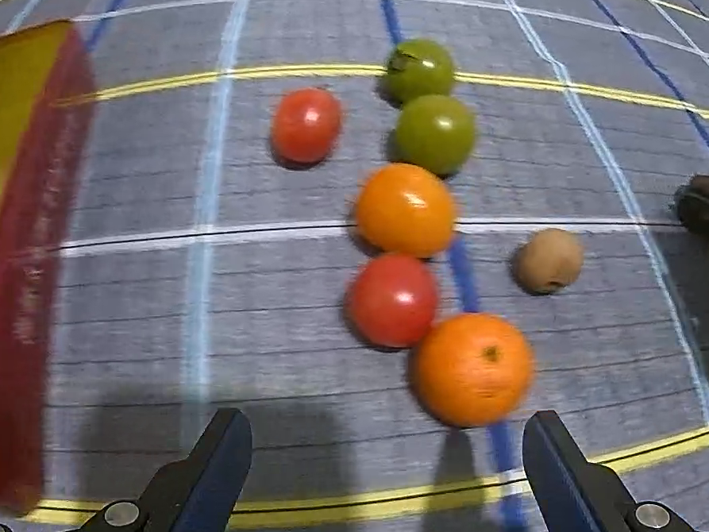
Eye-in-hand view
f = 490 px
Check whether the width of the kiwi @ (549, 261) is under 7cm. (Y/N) Y.
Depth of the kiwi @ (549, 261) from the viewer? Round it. Approx. 18cm.
